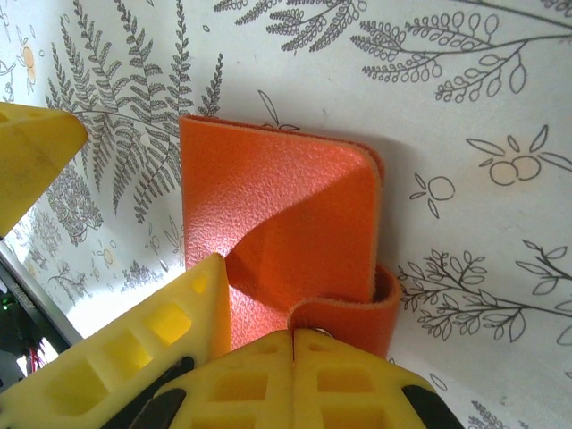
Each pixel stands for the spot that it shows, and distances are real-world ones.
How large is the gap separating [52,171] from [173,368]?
0.12m

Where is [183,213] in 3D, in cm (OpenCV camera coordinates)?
(-3.8, 0.0, 12.8)

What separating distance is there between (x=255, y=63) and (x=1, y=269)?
39.8 centimetres

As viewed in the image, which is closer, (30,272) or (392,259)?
(392,259)

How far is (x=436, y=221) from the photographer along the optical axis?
8.2cm

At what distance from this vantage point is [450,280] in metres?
0.08

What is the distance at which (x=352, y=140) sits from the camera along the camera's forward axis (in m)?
0.09

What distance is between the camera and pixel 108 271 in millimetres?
206

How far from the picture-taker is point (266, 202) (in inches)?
3.96

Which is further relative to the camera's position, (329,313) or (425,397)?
(329,313)

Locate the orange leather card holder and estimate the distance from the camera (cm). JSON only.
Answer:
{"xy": [276, 206], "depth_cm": 9.9}

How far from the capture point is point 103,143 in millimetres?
170

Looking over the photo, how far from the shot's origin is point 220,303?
101 mm

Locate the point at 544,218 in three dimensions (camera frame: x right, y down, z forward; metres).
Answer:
(0.051, 0.001, 0.069)

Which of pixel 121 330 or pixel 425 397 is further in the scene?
pixel 121 330

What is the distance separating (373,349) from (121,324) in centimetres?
6.4

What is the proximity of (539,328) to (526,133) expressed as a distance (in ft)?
0.14

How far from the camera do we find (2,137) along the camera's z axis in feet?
0.43
